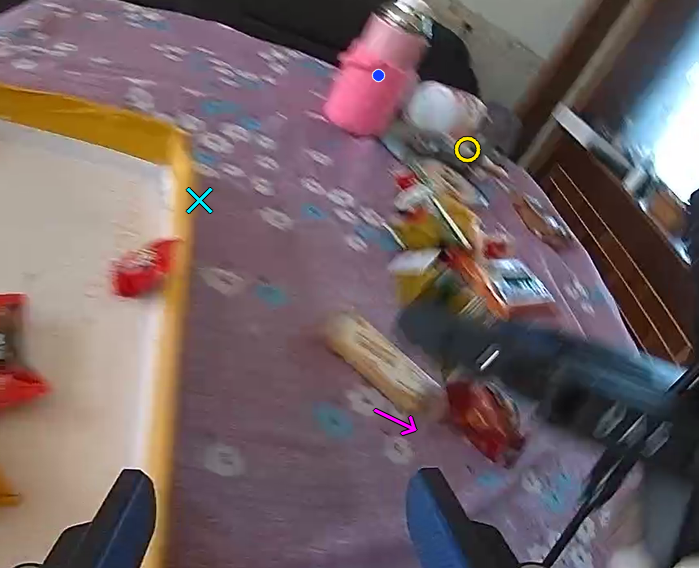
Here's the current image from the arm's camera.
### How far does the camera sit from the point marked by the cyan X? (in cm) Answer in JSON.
{"estimate_cm": 34.3}

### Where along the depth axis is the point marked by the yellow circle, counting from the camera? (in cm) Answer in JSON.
{"estimate_cm": 66.6}

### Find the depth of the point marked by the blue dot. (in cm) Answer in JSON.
{"estimate_cm": 54.3}

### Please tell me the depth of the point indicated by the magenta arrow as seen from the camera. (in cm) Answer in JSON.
{"estimate_cm": 28.6}

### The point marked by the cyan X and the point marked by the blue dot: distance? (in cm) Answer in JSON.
{"estimate_cm": 30.4}

